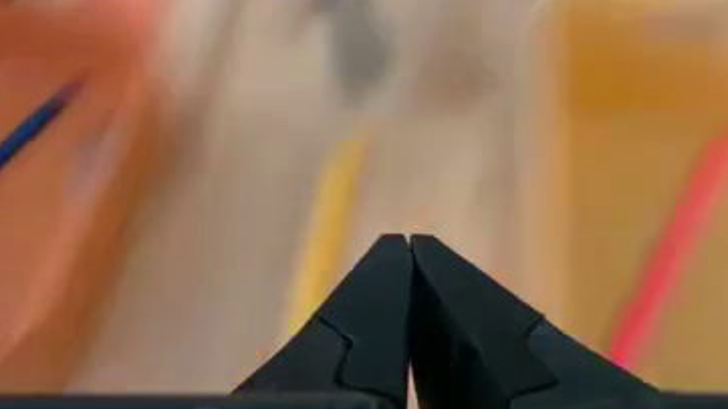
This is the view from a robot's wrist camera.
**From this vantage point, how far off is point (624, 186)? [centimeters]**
~28.4 cm

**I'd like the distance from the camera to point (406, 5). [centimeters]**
~35.4 cm

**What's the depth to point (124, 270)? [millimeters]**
~276 mm

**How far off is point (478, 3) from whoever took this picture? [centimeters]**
~35.1 cm

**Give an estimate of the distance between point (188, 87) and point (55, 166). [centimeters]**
~7.4 cm

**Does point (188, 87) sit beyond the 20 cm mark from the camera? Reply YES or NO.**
YES

